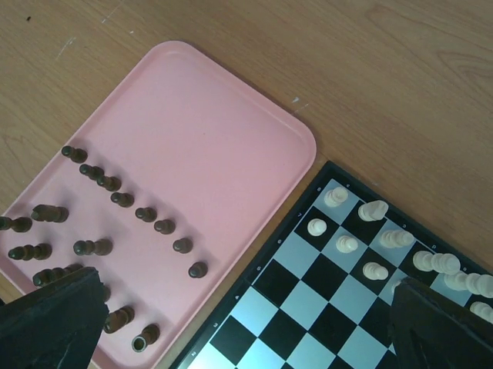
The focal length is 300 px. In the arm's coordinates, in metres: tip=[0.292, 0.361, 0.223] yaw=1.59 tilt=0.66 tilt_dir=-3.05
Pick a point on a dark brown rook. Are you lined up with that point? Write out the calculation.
Dark brown rook: at (43, 213)
Where the gripper would land if lowered vertically: (263, 263)
Gap right in the picture ≈ -0.208 m
Gap up in the picture ≈ 0.044 m
Picture right, in the arm's axes = (cos(yaw), sin(yaw)) = (cos(1.59), sin(1.59)) = (-0.019, 1.000)
Picture up, in the arm's axes = (-sin(yaw), cos(yaw)) = (-1.000, -0.019)
Move = gap right * picture right + gap up * picture up = -0.208 * (-0.019, 1.000) + 0.044 * (-1.000, -0.019) = (-0.040, -0.209) m
Target = tip + move = (0.292, 0.361) + (-0.040, -0.209) = (0.252, 0.152) m
Distance to move = sqrt((-0.040)^2 + (-0.209)^2) = 0.213 m
Lined up (within 0.02 m)? 0.213 >= 0.02, so no
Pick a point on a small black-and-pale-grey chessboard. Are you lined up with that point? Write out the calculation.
Small black-and-pale-grey chessboard: at (302, 309)
Where the gripper would land if lowered vertically: (263, 263)
Gap right in the picture ≈ 0.035 m
Gap up in the picture ≈ -0.041 m
Picture right, in the arm's axes = (cos(yaw), sin(yaw)) = (cos(1.59), sin(1.59)) = (-0.019, 1.000)
Picture up, in the arm's axes = (-sin(yaw), cos(yaw)) = (-1.000, -0.019)
Move = gap right * picture right + gap up * picture up = 0.035 * (-0.019, 1.000) + (-0.041) * (-1.000, -0.019) = (0.040, 0.036) m
Target = tip + move = (0.292, 0.361) + (0.040, 0.036) = (0.332, 0.397) m
Distance to move = sqrt(0.040^2 + 0.036^2) = 0.054 m
Lined up (within 0.02 m)? 0.054 >= 0.02, so no
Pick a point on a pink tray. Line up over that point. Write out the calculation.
Pink tray: at (204, 151)
Where the gripper would land if lowered vertically: (263, 263)
Gap right in the picture ≈ -0.063 m
Gap up in the picture ≈ 0.114 m
Picture right, in the arm's axes = (cos(yaw), sin(yaw)) = (cos(1.59), sin(1.59)) = (-0.019, 1.000)
Picture up, in the arm's axes = (-sin(yaw), cos(yaw)) = (-1.000, -0.019)
Move = gap right * picture right + gap up * picture up = -0.063 * (-0.019, 1.000) + 0.114 * (-1.000, -0.019) = (-0.113, -0.065) m
Target = tip + move = (0.292, 0.361) + (-0.113, -0.065) = (0.179, 0.296) m
Distance to move = sqrt((-0.113)^2 + (-0.065)^2) = 0.130 m
Lined up before the move (within 0.02 m)? 0.130 >= 0.02, so no
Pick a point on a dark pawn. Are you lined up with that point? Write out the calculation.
Dark pawn: at (78, 155)
Where the gripper would land if lowered vertically: (263, 263)
Gap right in the picture ≈ -0.194 m
Gap up in the picture ≈ 0.108 m
Picture right, in the arm's axes = (cos(yaw), sin(yaw)) = (cos(1.59), sin(1.59)) = (-0.019, 1.000)
Picture up, in the arm's axes = (-sin(yaw), cos(yaw)) = (-1.000, -0.019)
Move = gap right * picture right + gap up * picture up = -0.194 * (-0.019, 1.000) + 0.108 * (-1.000, -0.019) = (-0.104, -0.196) m
Target = tip + move = (0.292, 0.361) + (-0.104, -0.196) = (0.188, 0.165) m
Distance to move = sqrt((-0.104)^2 + (-0.196)^2) = 0.222 m
Lined up (within 0.02 m)? 0.222 >= 0.02, so no
